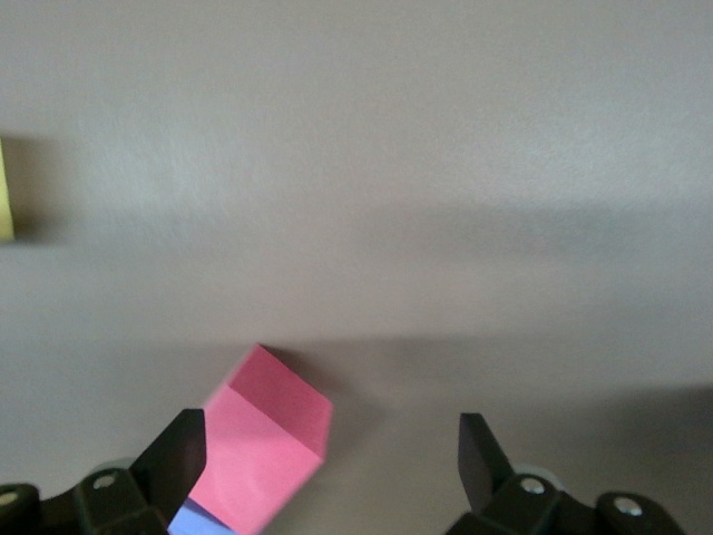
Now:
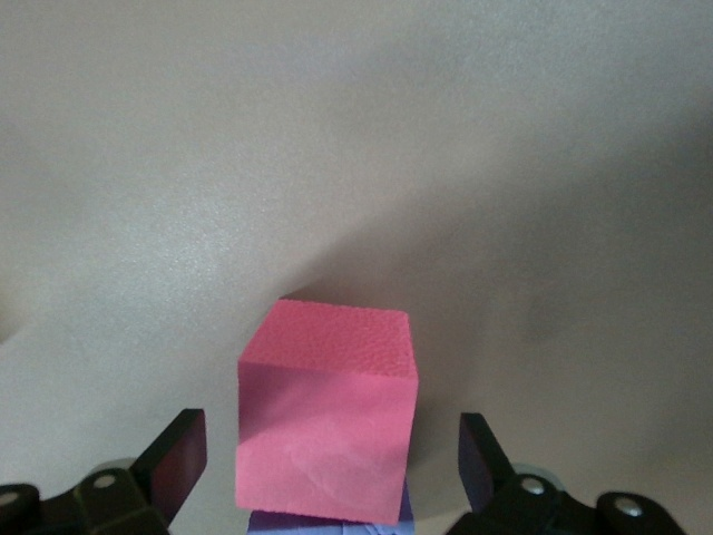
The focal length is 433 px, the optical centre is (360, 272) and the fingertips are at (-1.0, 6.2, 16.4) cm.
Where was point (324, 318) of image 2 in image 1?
[283, 378]
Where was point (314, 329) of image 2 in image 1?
[274, 383]
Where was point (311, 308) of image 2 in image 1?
[277, 365]
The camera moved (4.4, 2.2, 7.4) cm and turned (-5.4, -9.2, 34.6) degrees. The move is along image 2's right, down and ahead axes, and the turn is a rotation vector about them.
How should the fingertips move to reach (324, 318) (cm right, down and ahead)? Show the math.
In image 1: (283, 378)
Lens distortion: small
Corrected for the turn = (283, 378) rotated by (5.4, 9.2, -34.6) degrees = (410, 342)
Parallax in x = 410 − 324 = 86 px
Pixels from centre = 410 − 360 = 50 px
Depth = (focal length × move right − pixels from centre × move ahead) ÷ parallax = (433 × 4.4 − 50 × 7.4) ÷ 86 = (1905.2 − 370) ÷ 86 = 1535.2 ÷ 86 = 17.9 cm
Right of the camera = (x − centre x) × depth ÷ focal length = (324 − 360) × 17.9 ÷ 433 = -1.5 cm
Down from the camera = (y − centre y) × depth ÷ focal length = (318 − 272) × 17.9 ÷ 433 = 1.9 cm
From the fingertips = (right, down, depth) − fingertips = (-1.5, 1.9, 17.9) − (-1.0, 6.2, 16.4) = (-0.5, -4.3, 1.5) cm
Between the fingers? no
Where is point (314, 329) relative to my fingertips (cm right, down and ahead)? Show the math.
In image 1: (274, 383)
Lens distortion: small
Corrected for the turn = (274, 383) rotated by (5.4, 9.2, -34.6) degrees = (405, 350)
Parallax in x = 405 − 314 = 91 px
Pixels from centre = 405 − 360 = 45 px
Depth = (focal length × move right − pixels from centre × move ahead) ÷ parallax = (433 × 4.4 − 45 × 7.4) ÷ 91 = (1905.2 − 333) ÷ 91 = 1572.2 ÷ 91 = 17.3 cm
Right of the camera = (x − centre x) × depth ÷ focal length = (314 − 360) × 17.3 ÷ 433 = -1.8 cm
Down from the camera = (y − centre y) × depth ÷ focal length = (329 − 272) × 17.3 ÷ 433 = 2.3 cm
From the fingertips = (right, down, depth) − fingertips = (-1.8, 2.3, 17.3) − (-1.0, 6.2, 16.4) = (-0.8, -3.9, 0.9) cm
Between the fingers? no
